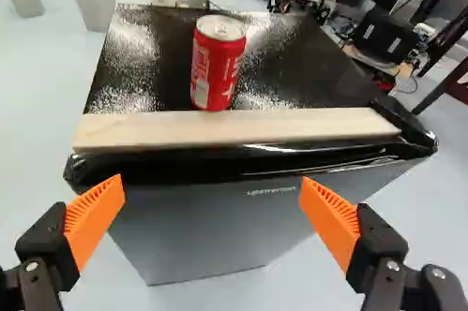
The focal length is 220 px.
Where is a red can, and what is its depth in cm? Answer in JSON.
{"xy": [218, 38], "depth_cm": 22.9}
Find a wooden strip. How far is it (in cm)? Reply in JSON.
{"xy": [152, 129], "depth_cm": 27.3}
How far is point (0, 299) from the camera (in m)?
0.096
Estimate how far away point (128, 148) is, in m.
0.257
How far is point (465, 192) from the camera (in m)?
1.297
